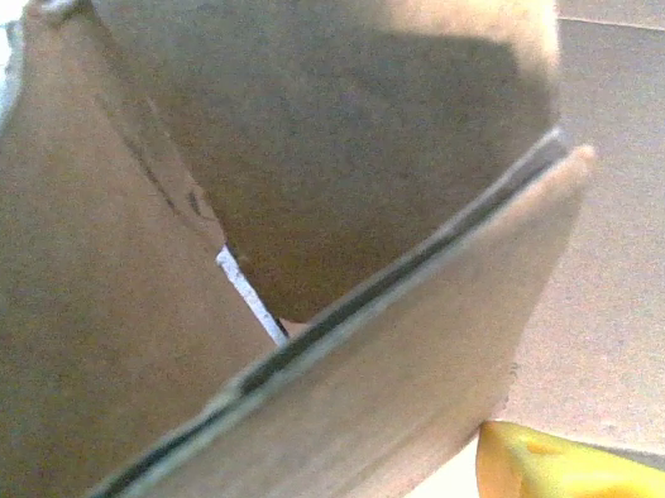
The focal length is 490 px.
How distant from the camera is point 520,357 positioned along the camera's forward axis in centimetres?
19.1

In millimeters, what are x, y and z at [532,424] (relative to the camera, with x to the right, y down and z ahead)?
(74, 65, 176)

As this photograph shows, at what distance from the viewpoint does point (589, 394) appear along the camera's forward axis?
0.182 meters

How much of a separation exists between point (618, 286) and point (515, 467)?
0.551 ft

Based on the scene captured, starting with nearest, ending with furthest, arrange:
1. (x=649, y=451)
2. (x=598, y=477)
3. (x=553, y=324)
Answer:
(x=598, y=477)
(x=649, y=451)
(x=553, y=324)

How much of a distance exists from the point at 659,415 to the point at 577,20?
0.829 feet

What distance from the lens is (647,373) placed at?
0.186m

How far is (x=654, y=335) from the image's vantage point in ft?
0.638

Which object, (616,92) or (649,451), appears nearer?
(649,451)

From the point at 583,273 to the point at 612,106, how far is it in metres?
0.117

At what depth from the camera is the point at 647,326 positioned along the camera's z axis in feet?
0.645

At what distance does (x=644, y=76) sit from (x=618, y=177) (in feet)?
0.288

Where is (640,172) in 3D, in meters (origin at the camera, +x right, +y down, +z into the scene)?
(0.156, -0.039, 0.243)

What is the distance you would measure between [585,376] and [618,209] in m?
0.090

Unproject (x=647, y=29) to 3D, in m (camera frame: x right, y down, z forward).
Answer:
(0.201, -0.140, 0.308)

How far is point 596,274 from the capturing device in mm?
211

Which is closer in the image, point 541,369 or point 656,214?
point 541,369

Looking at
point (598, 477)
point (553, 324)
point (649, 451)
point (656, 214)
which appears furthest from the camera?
point (656, 214)

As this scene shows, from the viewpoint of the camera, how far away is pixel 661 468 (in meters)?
0.167

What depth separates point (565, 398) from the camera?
0.181 m

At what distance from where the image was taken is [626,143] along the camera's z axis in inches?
10.02

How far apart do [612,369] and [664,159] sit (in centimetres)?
12.7

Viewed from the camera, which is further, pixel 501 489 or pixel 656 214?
pixel 656 214
